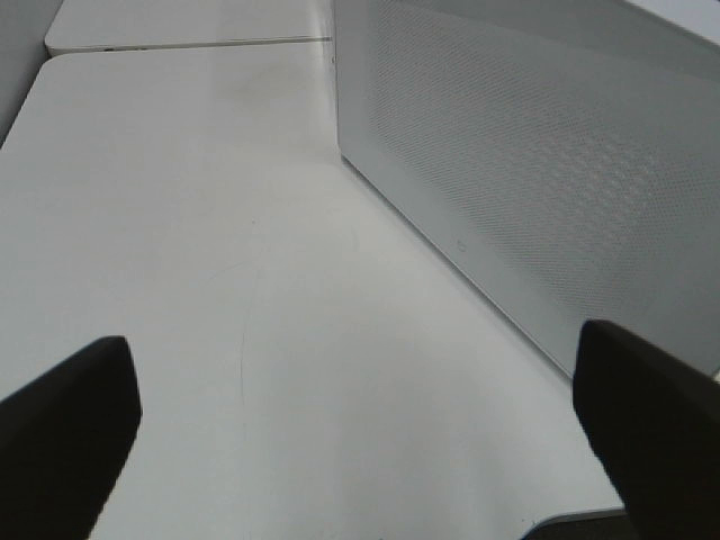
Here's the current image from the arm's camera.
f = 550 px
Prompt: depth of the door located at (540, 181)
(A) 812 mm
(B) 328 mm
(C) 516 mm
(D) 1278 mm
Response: (B) 328 mm

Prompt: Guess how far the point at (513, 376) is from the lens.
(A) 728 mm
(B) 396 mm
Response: (B) 396 mm

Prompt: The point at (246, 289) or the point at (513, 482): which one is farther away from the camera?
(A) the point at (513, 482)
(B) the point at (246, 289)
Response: (B) the point at (246, 289)

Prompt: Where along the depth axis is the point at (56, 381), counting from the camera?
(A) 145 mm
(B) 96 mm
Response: (B) 96 mm

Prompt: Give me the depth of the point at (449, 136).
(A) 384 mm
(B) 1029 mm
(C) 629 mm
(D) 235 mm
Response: (A) 384 mm

